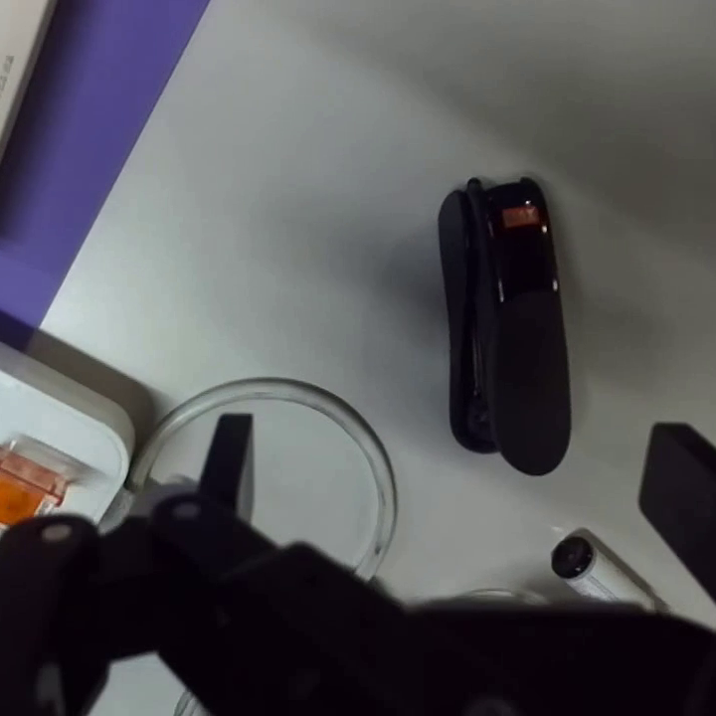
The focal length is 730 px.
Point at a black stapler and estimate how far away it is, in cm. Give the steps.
Pixel: (508, 351)
Opposite edges: (497, 187), (513, 466)
Span in pixels = √((513 − 497)² + (466 − 187)²) = 279 px
True span ≈ 12.0 cm
Distance from the camera = focal length × true span ÷ span in pixels = 730 × 12.0 ÷ 279 = 31.4 cm
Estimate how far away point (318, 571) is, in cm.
9.4
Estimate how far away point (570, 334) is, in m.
0.367
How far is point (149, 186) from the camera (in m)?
0.315
